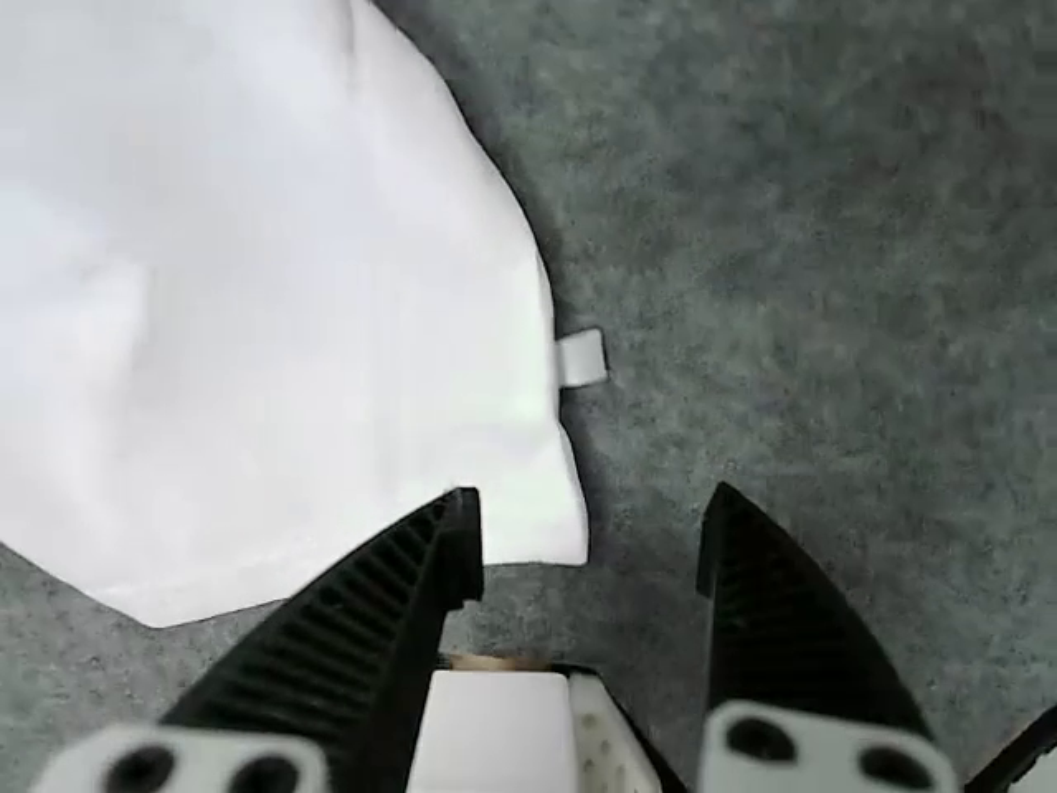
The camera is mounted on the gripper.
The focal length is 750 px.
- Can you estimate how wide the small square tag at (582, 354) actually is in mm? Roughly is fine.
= 14
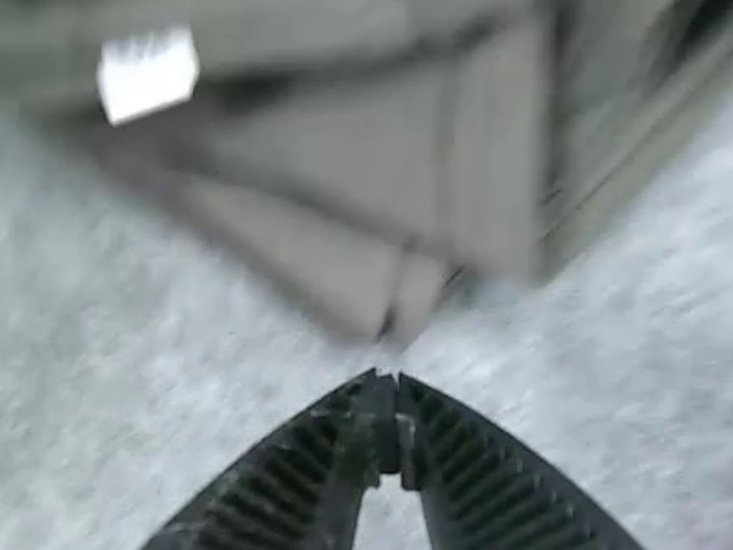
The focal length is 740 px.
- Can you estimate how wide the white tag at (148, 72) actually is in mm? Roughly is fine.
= 22
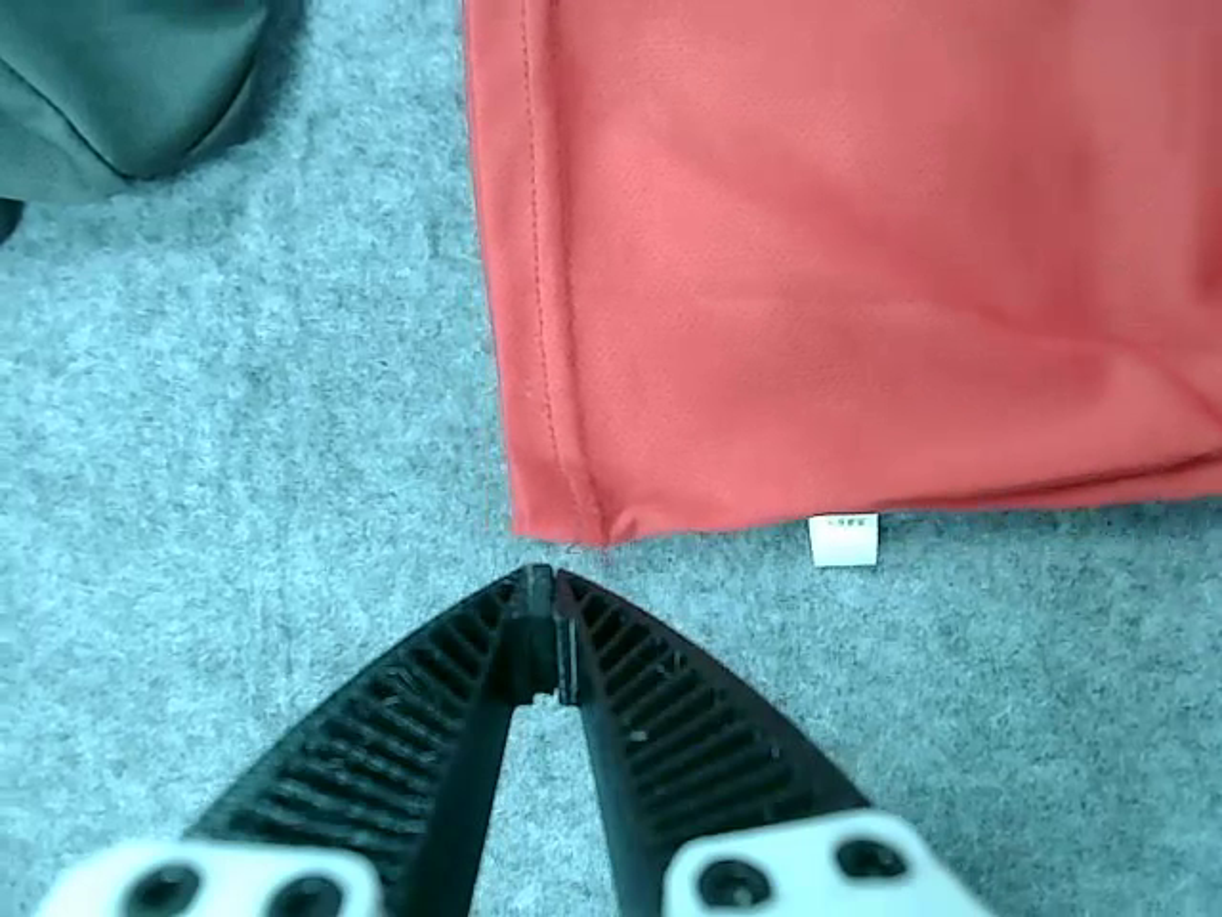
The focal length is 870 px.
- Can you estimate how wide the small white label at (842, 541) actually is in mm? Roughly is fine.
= 16
